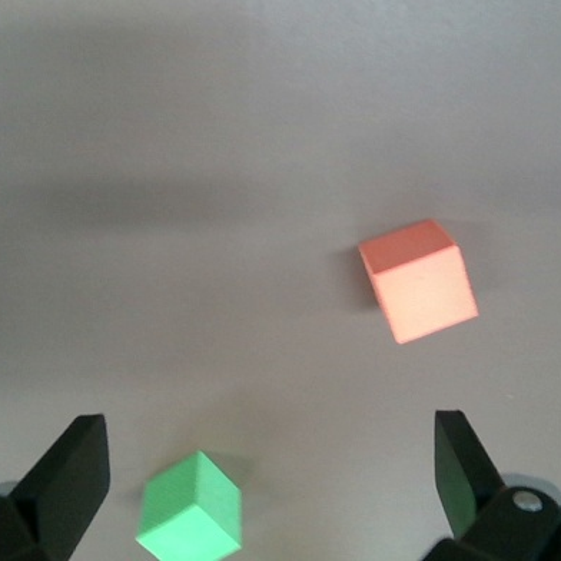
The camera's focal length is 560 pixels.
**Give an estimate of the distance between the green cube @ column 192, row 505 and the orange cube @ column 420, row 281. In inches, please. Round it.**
~10 inches.

